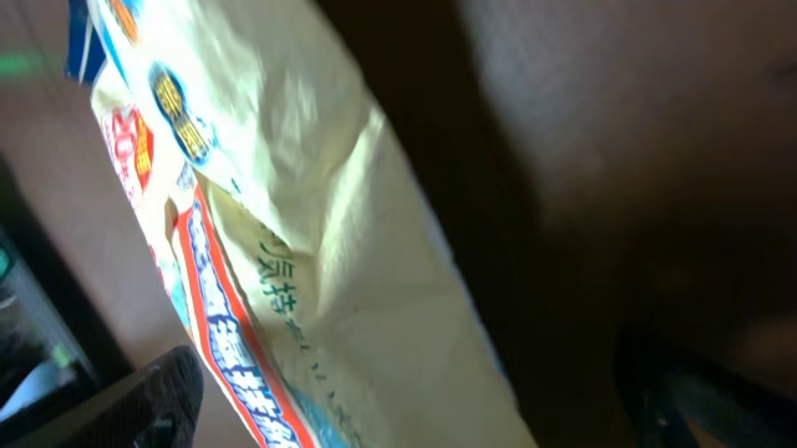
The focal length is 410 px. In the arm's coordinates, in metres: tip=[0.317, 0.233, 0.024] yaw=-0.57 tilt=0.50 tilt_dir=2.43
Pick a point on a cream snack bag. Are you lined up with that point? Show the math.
Cream snack bag: pixel (316, 290)
Spot straight below the gripper: (394, 370)
Offset right in the picture ≈ -0.012 m
Offset up in the picture ≈ 0.024 m
Picture right, in the arm's axes = (cos(yaw), sin(yaw)) = (cos(-0.57), sin(-0.57)) = (0.842, -0.540)
Picture up, in the arm's axes = (-sin(yaw), cos(yaw)) = (0.540, 0.842)
Move = offset right * picture right + offset up * picture up = -0.012 * (0.842, -0.540) + 0.024 * (0.540, 0.842) = (0.003, 0.027) m
New position = tip + move = (0.317, 0.233) + (0.003, 0.027) = (0.320, 0.260) m
Length of the move = sqrt(0.003^2 + 0.027^2) = 0.027 m
Lined up (within 0.02 m)? 0.027 >= 0.02, so no
